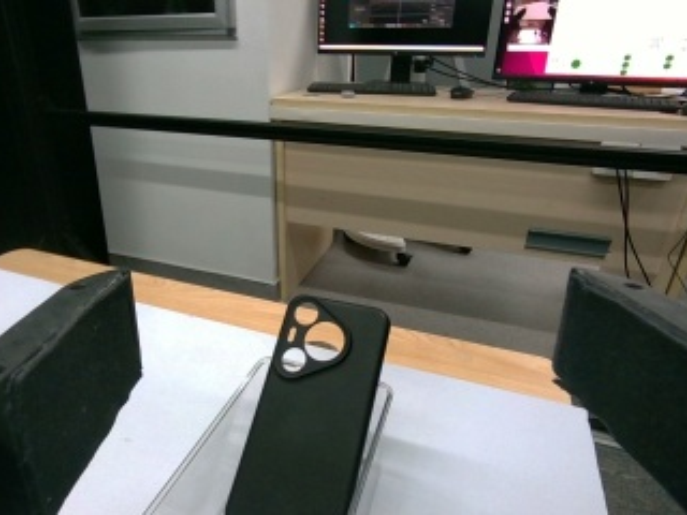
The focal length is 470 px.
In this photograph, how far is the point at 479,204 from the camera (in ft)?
4.715

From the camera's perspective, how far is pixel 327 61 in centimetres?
192.6

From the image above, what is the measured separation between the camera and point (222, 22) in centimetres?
138.4

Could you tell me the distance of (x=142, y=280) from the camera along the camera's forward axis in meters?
0.636

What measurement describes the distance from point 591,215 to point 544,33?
0.628 m

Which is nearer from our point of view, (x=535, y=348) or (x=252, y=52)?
(x=252, y=52)

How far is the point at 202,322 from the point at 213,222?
4.147ft

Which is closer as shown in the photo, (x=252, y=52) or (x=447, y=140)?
(x=447, y=140)

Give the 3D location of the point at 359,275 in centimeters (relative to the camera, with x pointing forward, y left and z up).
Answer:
(201.8, -6.4, -7.8)

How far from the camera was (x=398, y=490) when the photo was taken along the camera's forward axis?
0.332 m

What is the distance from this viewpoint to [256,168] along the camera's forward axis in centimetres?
157.4

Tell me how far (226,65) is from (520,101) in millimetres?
916

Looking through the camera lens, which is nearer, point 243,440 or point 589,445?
point 243,440

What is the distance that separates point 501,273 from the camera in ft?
6.856

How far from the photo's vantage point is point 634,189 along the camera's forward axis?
1.286 meters

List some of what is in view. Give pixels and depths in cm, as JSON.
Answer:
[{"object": "case", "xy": [308, 413], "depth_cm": 31.0}]

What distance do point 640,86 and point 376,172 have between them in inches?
32.83

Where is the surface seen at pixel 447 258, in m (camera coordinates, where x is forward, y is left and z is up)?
(2.219, -0.479, -0.004)
